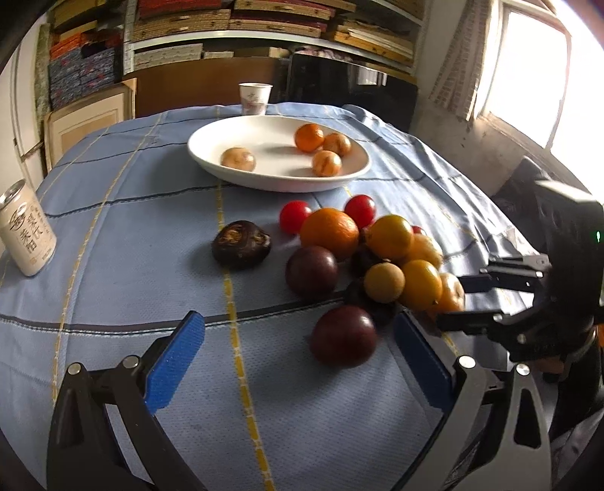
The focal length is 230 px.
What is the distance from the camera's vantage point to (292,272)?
0.16 m

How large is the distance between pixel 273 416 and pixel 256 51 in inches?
60.81

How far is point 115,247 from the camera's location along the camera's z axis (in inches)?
6.83

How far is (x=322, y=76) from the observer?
1058 mm

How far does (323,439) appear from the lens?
10.0 centimetres

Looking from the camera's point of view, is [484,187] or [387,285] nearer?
[387,285]

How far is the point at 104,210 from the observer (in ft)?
0.67

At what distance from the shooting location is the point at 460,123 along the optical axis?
111.7 centimetres

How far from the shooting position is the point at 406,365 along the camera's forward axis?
0.14 meters

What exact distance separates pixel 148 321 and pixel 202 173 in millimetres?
207

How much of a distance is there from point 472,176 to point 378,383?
1.61 m

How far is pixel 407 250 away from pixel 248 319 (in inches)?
5.07

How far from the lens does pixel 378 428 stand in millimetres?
104

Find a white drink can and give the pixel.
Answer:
[26, 234]

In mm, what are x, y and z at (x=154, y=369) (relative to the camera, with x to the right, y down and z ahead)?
(-50, 42, 61)

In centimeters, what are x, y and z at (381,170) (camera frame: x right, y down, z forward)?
(14.2, -13.5, 36.4)

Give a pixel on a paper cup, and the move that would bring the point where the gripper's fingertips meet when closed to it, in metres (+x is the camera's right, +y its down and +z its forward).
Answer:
(255, 97), offset (-0.097, -0.372, 0.301)

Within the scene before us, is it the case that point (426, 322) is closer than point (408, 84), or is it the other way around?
point (426, 322)

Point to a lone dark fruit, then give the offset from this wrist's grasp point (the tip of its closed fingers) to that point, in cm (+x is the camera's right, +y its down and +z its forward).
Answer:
[240, 243], offset (-4.4, -3.9, 4.4)

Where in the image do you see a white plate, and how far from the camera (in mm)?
(234, 130), 349 mm

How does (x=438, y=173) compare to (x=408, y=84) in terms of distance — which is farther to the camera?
(x=408, y=84)
